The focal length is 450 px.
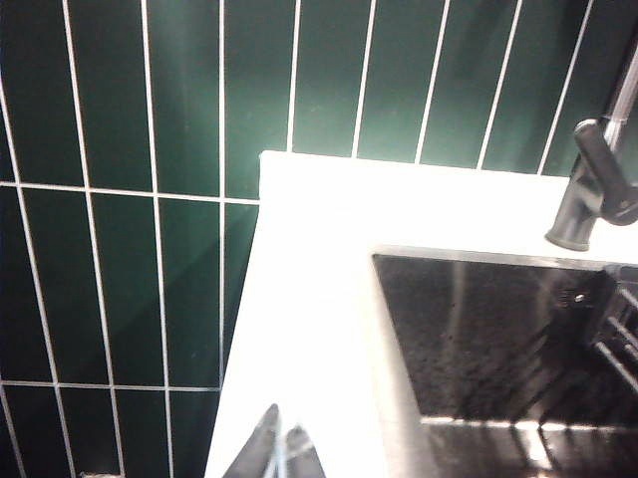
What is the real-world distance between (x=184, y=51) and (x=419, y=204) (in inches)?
12.52

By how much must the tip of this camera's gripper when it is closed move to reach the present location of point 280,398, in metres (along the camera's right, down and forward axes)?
(-0.017, 0.051, 0.158)

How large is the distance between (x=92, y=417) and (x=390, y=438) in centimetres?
62.5

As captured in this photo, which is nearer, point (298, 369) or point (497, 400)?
point (298, 369)

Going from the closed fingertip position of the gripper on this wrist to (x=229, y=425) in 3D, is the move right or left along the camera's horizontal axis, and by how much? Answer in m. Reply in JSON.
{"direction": "left", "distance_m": 0.041}

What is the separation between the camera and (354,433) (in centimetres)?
23.6

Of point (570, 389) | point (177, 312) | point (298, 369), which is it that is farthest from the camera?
point (177, 312)

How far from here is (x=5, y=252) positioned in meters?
0.576

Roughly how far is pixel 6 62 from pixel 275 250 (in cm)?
36.6

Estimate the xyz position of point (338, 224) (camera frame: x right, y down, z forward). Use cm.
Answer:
(1.2, -1.7, 49.6)

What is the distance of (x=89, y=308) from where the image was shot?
0.612m

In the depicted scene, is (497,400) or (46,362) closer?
(497,400)

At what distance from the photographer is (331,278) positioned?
38.6 cm

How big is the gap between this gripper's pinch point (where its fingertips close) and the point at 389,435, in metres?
0.160

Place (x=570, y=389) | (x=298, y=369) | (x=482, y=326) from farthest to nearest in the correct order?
(x=570, y=389) → (x=482, y=326) → (x=298, y=369)

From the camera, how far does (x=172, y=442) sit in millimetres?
719

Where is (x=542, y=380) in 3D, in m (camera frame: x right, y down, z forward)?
(0.238, 0.156, 0.503)

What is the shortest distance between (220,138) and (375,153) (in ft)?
0.602

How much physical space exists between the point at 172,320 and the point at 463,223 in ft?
1.325

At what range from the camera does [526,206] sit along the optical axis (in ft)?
1.839

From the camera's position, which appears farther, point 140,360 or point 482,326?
point 140,360

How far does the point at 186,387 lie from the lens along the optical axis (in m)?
0.673

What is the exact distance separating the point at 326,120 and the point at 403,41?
0.387 ft

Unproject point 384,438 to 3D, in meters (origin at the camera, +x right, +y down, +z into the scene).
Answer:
(0.029, 0.102, 0.233)

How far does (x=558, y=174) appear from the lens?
0.561 meters

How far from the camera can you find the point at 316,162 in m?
0.542

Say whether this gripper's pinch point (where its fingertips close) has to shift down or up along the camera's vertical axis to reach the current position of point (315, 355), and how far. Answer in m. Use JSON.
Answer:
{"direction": "down", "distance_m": 0.036}
